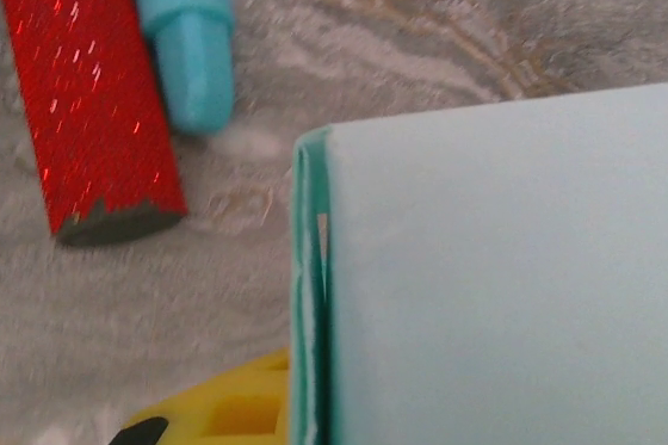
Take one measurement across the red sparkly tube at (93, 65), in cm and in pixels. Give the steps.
True size ≈ 3.8 cm
Edge pixels: (20, 82), (148, 53)
Apparent size = √((148 − 20)² + (82 − 53)²) = 131 px
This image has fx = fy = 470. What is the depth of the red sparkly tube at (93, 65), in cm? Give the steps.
Depth = focal length × true size / apparent size = 470 × 3.8 / 131 = 13.6 cm
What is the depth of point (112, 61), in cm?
14.2
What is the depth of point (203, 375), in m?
0.152
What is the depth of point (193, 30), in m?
0.151
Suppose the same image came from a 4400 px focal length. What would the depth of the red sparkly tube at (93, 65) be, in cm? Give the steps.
Depth = focal length × true size / apparent size = 4400 × 3.8 / 131 = 127.6 cm
